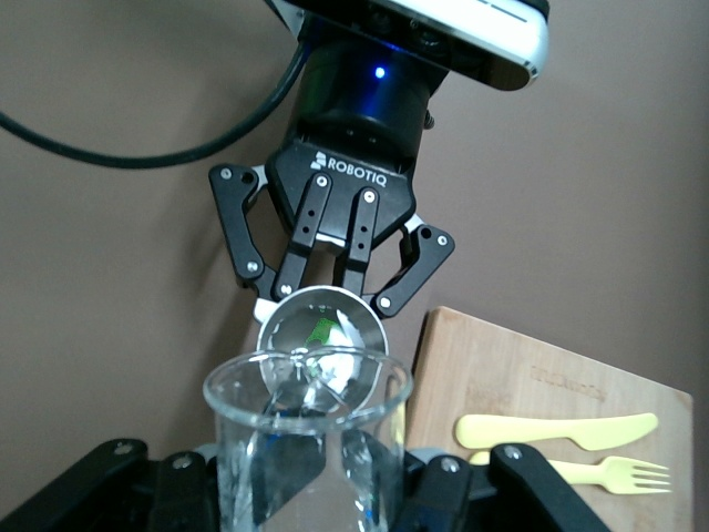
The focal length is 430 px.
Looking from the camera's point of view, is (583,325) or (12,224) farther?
(583,325)

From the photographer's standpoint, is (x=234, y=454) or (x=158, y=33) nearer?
(x=234, y=454)

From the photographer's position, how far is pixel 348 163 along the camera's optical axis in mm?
221

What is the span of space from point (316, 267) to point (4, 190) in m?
0.215

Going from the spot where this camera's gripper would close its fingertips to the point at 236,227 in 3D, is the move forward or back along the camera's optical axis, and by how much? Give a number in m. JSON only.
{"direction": "forward", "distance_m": 0.034}

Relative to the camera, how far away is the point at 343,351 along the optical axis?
0.144 meters

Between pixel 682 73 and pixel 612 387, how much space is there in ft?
1.334

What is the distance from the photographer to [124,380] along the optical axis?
0.272 metres

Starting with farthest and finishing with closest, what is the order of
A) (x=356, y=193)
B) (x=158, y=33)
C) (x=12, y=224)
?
(x=158, y=33), (x=12, y=224), (x=356, y=193)

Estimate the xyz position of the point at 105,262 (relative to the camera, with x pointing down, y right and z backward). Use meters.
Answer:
(-0.004, -0.170, -0.288)

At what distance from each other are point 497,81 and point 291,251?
4.65 inches

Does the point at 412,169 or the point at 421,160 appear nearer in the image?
the point at 412,169

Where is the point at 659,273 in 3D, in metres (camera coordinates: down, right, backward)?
(0.005, 0.291, -0.409)

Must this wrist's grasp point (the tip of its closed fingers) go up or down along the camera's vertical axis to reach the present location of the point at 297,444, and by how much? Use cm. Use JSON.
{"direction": "up", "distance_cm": 1.8}

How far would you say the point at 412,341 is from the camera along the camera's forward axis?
327mm

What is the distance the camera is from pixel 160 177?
1.028 ft

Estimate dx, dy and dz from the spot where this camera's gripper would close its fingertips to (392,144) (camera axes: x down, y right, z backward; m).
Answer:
(-0.122, 0.029, -0.051)

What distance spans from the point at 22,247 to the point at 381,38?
26.4 cm

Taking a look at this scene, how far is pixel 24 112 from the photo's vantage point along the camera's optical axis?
302mm

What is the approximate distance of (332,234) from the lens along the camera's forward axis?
8.24 inches

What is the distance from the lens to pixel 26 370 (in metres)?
0.260

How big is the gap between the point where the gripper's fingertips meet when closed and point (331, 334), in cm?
3.7

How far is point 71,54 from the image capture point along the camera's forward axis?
32.2cm

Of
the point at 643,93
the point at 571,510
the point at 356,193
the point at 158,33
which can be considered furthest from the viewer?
the point at 643,93

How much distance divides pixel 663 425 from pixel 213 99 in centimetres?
44.6

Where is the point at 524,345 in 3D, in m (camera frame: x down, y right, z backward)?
(0.060, 0.129, -0.330)

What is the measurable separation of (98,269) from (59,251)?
0.090 feet
